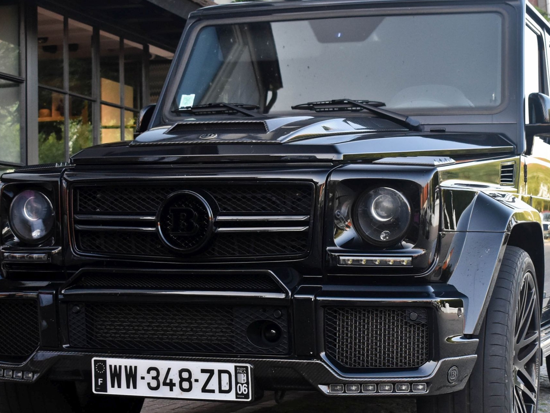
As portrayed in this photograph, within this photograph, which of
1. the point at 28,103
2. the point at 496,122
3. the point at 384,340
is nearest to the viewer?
the point at 384,340

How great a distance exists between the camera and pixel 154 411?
6.39m

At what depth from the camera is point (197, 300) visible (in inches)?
151

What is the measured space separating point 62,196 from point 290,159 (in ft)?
3.07

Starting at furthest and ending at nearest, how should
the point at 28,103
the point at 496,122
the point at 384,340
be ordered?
the point at 28,103, the point at 496,122, the point at 384,340

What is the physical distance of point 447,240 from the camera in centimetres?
378

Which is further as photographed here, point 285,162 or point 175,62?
point 175,62

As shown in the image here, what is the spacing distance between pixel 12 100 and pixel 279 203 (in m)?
6.81

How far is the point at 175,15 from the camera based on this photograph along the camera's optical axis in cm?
1115

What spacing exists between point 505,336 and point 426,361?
0.49 metres

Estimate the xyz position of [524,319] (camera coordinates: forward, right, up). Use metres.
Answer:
(4.44, 1.07, -0.48)

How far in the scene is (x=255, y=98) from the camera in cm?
523

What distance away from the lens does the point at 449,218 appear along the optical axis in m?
3.82

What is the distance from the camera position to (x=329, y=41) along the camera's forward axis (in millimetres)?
5341

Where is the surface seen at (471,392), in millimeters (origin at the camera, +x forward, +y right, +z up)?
(3965, 750, -709)

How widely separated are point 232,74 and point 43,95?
18.4ft

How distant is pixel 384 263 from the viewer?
3.71 metres

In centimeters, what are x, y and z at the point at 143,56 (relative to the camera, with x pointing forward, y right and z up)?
(1249, -157, 179)

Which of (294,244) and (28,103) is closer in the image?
(294,244)

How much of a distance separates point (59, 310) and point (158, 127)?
1.25 m

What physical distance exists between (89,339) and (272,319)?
0.75m

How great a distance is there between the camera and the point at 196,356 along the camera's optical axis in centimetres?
388

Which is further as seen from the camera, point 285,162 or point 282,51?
point 282,51
